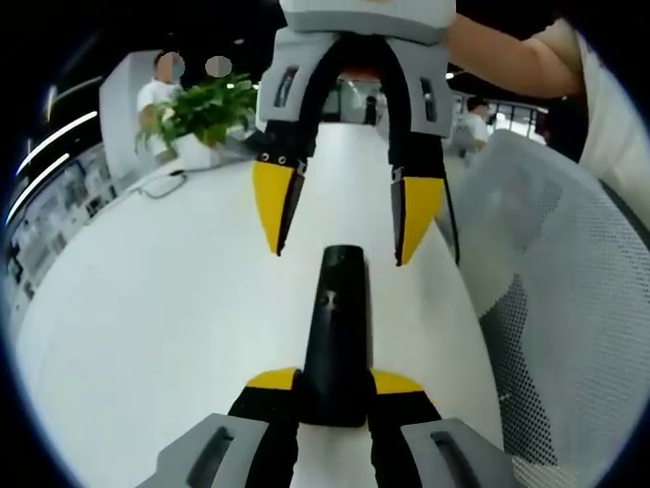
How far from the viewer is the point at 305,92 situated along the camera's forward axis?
8.0 cm

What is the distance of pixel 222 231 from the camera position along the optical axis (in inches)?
10.39

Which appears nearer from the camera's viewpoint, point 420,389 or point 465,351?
point 420,389

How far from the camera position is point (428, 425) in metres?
0.052

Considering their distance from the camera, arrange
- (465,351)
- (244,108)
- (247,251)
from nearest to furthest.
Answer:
(465,351), (247,251), (244,108)

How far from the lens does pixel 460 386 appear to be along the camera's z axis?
114mm

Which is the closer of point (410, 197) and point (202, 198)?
point (410, 197)

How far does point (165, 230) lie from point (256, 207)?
0.173 meters

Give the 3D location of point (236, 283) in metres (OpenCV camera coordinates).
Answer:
(-0.097, 0.021, 0.195)

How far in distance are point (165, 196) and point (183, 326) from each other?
1.474ft

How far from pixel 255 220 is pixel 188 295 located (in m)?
0.141

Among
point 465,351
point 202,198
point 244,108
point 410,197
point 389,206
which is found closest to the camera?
point 410,197

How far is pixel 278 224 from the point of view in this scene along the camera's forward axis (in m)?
0.107

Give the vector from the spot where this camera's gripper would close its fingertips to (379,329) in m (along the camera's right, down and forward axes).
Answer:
(0.036, 0.001, 0.032)

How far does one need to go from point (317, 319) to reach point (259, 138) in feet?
2.051

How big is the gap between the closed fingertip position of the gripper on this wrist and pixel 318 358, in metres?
0.015

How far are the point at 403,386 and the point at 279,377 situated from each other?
0.057 metres

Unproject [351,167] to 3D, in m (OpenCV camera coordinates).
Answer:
(0.036, -0.205, 0.437)

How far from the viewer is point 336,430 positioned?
0.102 m

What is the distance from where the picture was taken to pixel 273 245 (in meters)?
0.114

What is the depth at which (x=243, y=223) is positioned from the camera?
277 mm

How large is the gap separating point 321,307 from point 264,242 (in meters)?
0.124

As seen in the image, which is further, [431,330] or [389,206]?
[389,206]

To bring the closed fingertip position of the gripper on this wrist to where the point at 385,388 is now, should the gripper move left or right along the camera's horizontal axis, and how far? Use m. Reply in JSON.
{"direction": "right", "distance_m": 0.024}

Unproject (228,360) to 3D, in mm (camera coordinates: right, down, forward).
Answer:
(-81, 74, 136)

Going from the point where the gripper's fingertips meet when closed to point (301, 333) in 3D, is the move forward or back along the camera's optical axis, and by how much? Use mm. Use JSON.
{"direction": "forward", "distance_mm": 32}

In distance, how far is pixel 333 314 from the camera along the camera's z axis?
15.1 centimetres
